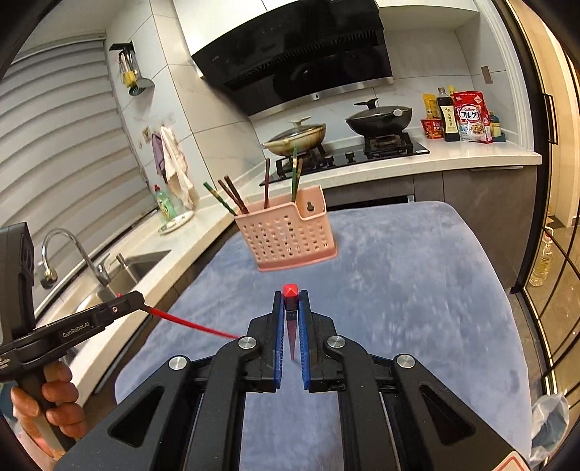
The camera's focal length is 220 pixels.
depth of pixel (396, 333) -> Somewhere near 10.8 in.
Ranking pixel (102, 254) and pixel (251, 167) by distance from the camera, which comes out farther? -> I think pixel (251, 167).
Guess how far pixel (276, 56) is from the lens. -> It's about 30.5 in away.
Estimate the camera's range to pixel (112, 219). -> Pixel (112, 219) sits about 34.3 in away.
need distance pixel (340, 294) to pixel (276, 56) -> About 41.3 in apart.
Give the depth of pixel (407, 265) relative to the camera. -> Approximately 14.9 in.
